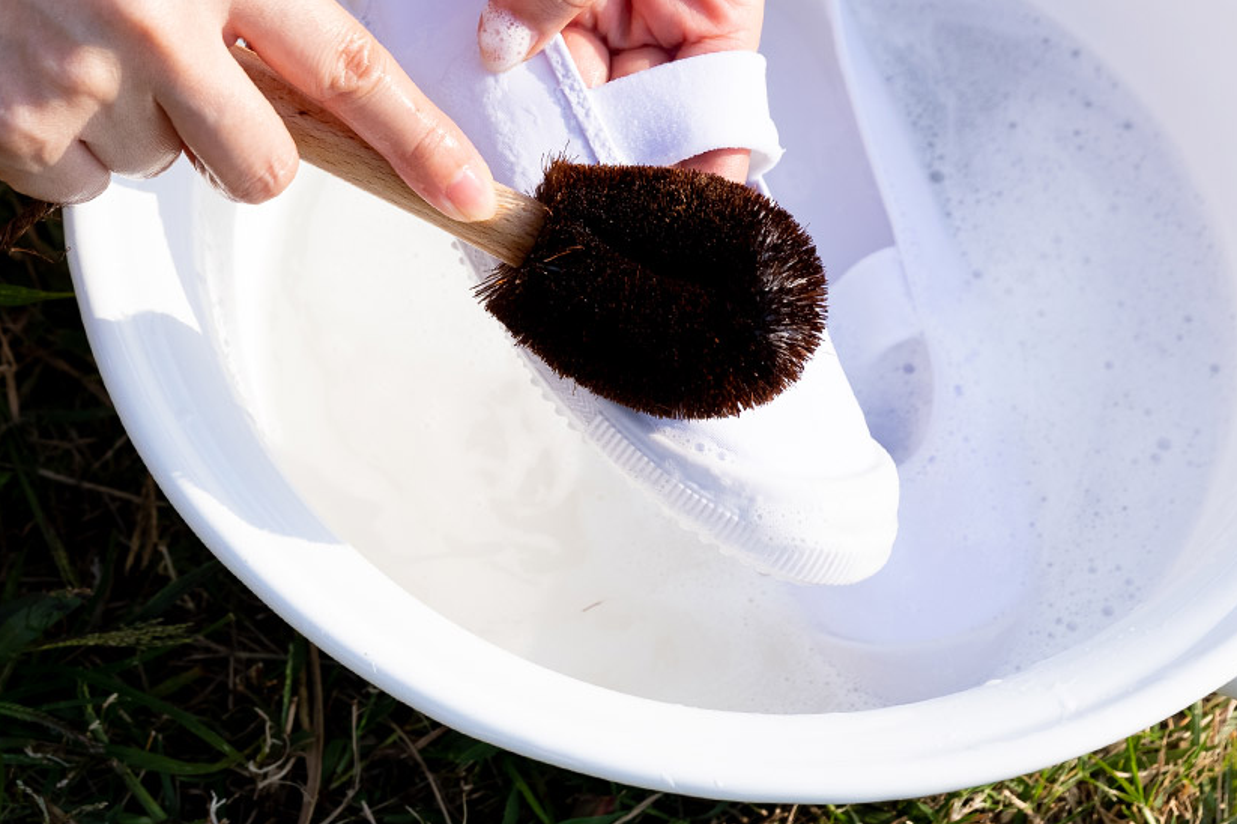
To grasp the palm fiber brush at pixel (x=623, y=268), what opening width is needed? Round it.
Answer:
approximately 5 centimetres
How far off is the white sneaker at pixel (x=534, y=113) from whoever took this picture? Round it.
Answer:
approximately 65 centimetres
